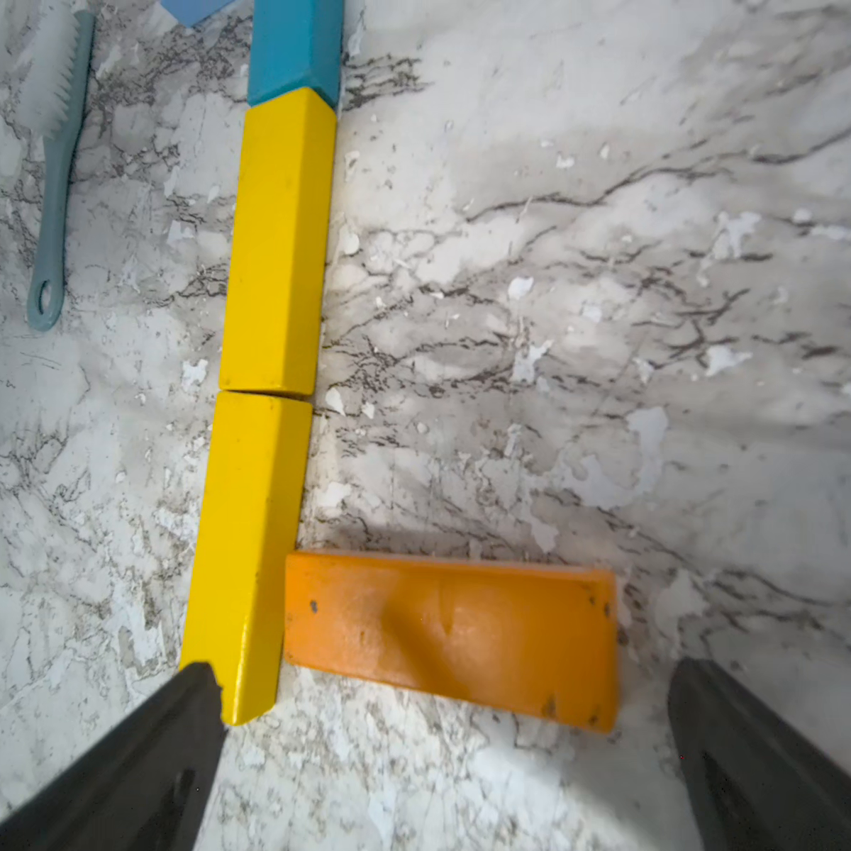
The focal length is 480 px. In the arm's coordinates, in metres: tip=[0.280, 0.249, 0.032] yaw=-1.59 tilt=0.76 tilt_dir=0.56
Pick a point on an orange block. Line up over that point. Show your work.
Orange block: at (496, 633)
Spot straight below the gripper: (467, 672)
Gap right in the picture ≈ 0.008 m
Gap up in the picture ≈ 0.008 m
Picture right, in the arm's axes = (cos(yaw), sin(yaw)) = (cos(-1.59), sin(-1.59)) = (-0.019, -1.000)
Picture up, in the arm's axes = (-sin(yaw), cos(yaw)) = (1.000, -0.019)
Move = gap right · picture right + gap up · picture up = 0.008 · (-0.019, -1.000) + 0.008 · (1.000, -0.019) = (0.008, -0.008) m
New position = tip + move = (0.280, 0.249) + (0.008, -0.008) = (0.288, 0.241) m
Distance to move = √(0.008² + (-0.008)²) = 0.011 m
Lined up to begin with (within 0.02 m)? 0.011 < 0.02, so yes
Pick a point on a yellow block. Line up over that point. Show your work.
Yellow block: at (269, 356)
Spot straight below the gripper: (467, 672)
Gap right in the picture ≈ -0.064 m
Gap up in the picture ≈ 0.076 m
Picture right, in the arm's axes = (cos(yaw), sin(yaw)) = (cos(-1.59), sin(-1.59)) = (-0.019, -1.000)
Picture up, in the arm's axes = (-sin(yaw), cos(yaw)) = (1.000, -0.019)
Move = gap right · picture right + gap up · picture up = -0.064 · (-0.019, -1.000) + 0.076 · (1.000, -0.019) = (0.077, 0.063) m
New position = tip + move = (0.280, 0.249) + (0.077, 0.063) = (0.357, 0.312) m
Distance to move = √(0.077² + 0.063²) = 0.099 m
Lined up to begin with (within 0.02 m)? 0.099 ≥ 0.02, so no
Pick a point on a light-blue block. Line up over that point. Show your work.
Light-blue block: at (298, 48)
Spot straight below the gripper: (467, 672)
Gap right in the picture ≈ -0.057 m
Gap up in the picture ≈ 0.170 m
Picture right, in the arm's axes = (cos(yaw), sin(yaw)) = (cos(-1.59), sin(-1.59)) = (-0.019, -1.000)
Picture up, in the arm's axes = (-sin(yaw), cos(yaw)) = (1.000, -0.019)
Move = gap right · picture right + gap up · picture up = -0.057 · (-0.019, -1.000) + 0.170 · (1.000, -0.019) = (0.171, 0.054) m
New position = tip + move = (0.280, 0.249) + (0.171, 0.054) = (0.451, 0.303) m
Distance to move = √(0.171² + 0.054²) = 0.179 m
Lined up to begin with (within 0.02 m)? 0.179 ≥ 0.02, so no
